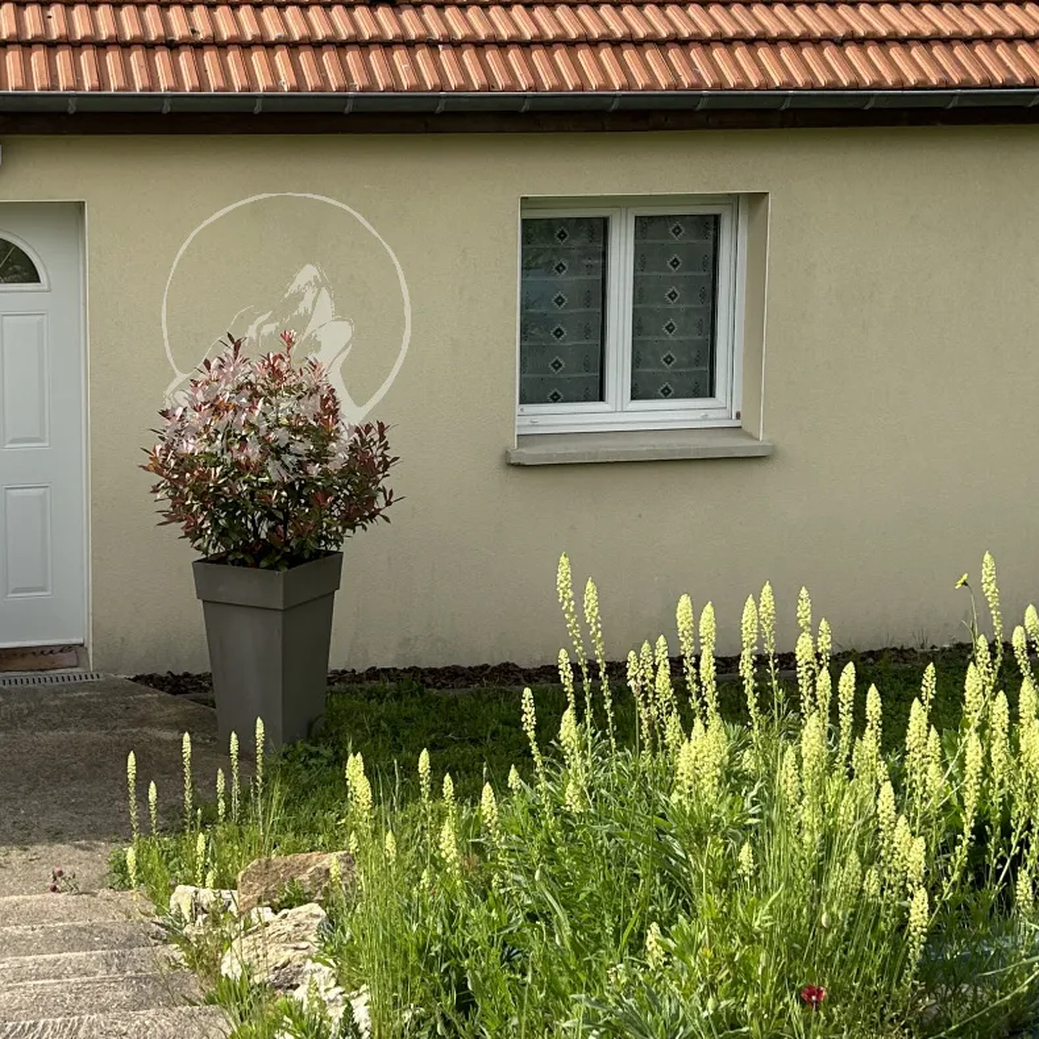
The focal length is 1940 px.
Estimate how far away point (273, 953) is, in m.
5.207
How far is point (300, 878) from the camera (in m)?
5.887
